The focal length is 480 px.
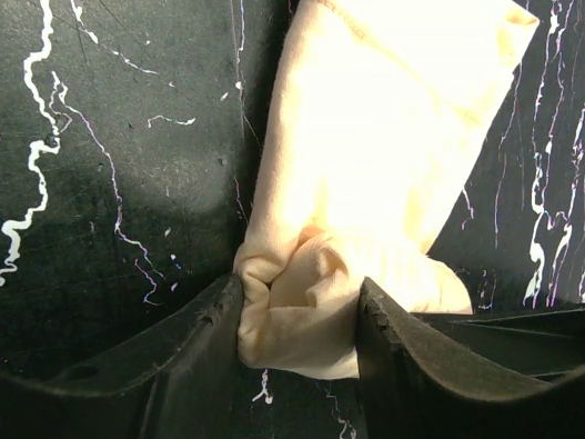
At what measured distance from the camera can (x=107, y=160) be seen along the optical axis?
11.6cm

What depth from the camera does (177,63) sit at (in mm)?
121

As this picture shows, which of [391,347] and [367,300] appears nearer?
[391,347]

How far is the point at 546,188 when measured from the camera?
0.288 metres

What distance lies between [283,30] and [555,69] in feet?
0.612

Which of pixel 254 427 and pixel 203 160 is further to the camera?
pixel 254 427

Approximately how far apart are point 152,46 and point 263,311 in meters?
0.078

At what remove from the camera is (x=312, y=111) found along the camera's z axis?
137mm

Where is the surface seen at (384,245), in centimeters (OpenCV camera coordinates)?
(3.0, 0.8, 15.5)

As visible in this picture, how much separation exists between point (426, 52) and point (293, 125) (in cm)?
5.5

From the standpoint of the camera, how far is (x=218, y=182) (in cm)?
13.8

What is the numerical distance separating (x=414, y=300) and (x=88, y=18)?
0.403 feet

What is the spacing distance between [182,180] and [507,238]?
8.23 inches

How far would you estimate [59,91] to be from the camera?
0.105 meters

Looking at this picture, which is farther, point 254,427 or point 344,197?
point 254,427

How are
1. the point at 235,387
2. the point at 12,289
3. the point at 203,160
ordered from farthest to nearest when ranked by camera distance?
1. the point at 235,387
2. the point at 203,160
3. the point at 12,289

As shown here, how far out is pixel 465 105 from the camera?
17.1 centimetres

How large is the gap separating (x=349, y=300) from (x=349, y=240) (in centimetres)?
1.8

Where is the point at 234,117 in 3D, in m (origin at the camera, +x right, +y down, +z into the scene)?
(-0.016, -0.029, 0.135)

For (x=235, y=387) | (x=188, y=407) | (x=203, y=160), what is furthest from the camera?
(x=235, y=387)

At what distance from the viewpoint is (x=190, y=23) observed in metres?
0.120

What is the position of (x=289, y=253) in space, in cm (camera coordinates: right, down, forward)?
(-0.1, 1.0, 14.4)

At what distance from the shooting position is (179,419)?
0.077m
